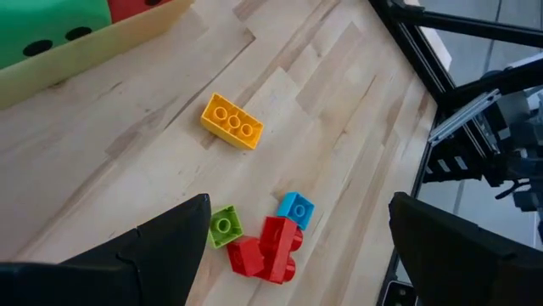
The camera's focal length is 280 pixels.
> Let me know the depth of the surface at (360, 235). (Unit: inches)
Maybe 15.2in.
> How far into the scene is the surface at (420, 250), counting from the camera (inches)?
About 3.3in from the camera.
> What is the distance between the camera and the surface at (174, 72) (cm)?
Approximately 27.6cm.
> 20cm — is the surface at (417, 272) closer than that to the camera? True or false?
true
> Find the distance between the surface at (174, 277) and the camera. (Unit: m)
That's 0.078m.
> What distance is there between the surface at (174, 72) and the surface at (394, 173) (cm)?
Straight line: 37.0cm.
